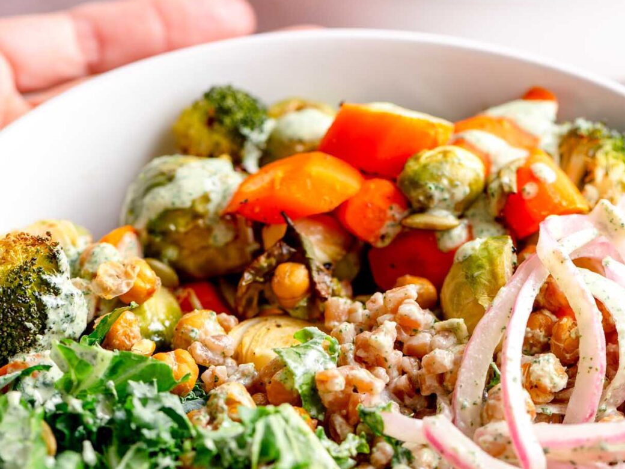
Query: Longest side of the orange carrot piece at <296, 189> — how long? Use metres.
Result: 0.039
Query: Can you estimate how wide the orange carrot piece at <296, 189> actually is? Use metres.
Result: 0.017
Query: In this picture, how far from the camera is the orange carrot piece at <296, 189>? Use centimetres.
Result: 45.7
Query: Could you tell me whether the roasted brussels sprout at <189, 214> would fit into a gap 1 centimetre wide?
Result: Nope.
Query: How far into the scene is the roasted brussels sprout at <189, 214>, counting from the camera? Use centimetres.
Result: 46.3
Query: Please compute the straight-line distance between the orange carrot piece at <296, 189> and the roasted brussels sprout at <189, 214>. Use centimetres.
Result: 3.2
